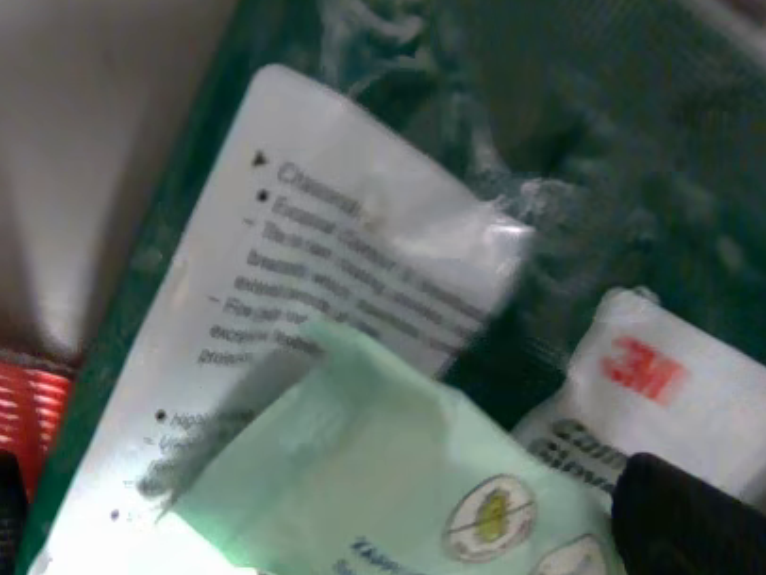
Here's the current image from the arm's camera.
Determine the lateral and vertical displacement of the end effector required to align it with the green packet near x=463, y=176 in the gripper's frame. Right: 0.9 inches and up: 1.8 inches.
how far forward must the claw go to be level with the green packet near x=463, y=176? About 0.5 inches.
